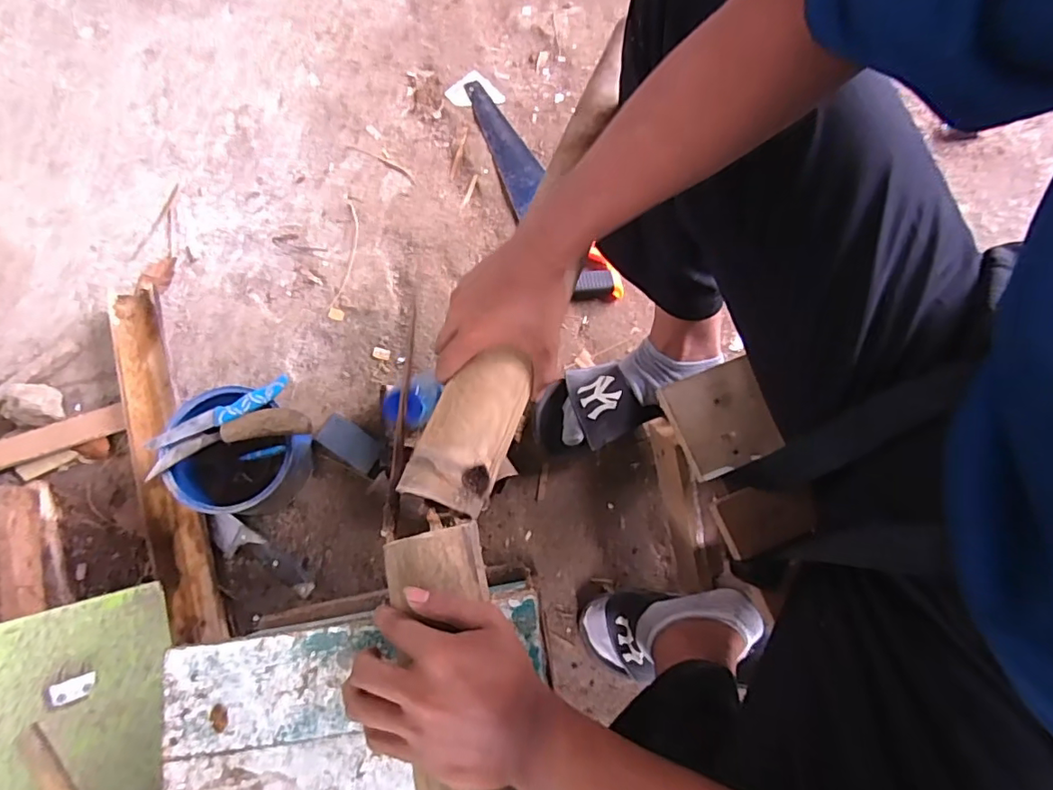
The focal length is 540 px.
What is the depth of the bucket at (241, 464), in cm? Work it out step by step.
Edges: (156, 438), (310, 438)
Real size across the view ~ 20.2 cm
Size in pixels = 310 - 156 = 154 px
Depth = focal length * real size / size in pixels = 540 * 20.2 / 154 = 70.8 cm
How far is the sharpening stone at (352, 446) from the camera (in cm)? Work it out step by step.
Edges: (318, 429), (382, 469)
Real size across the view ~ 10.8 cm
Size in pixels = sqrt((382 - 318)**2 + (469 - 429)**2) = 75 px
Depth = focal length * real size / size in pixels = 540 * 10.8 / 75 = 77.8 cm
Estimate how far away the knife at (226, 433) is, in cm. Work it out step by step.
Edges: (149, 469), (311, 421)
Real size across the view ~ 20.0 cm
Size in pixels = sqrt((311 - 149)**2 + (469 - 421)**2) = 169 px
Depth = focal length * real size / size in pixels = 540 * 20.0 / 169 = 63.9 cm
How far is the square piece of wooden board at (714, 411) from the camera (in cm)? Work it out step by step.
Edges: (700, 373), (742, 467)
Real size across the view ~ 10.2 cm
Size in pixels = sqrt((742 - 700)**2 + (467 - 373)**2) = 103 px
Depth = focal length * real size / size in pixels = 540 * 10.2 / 103 = 53.5 cm
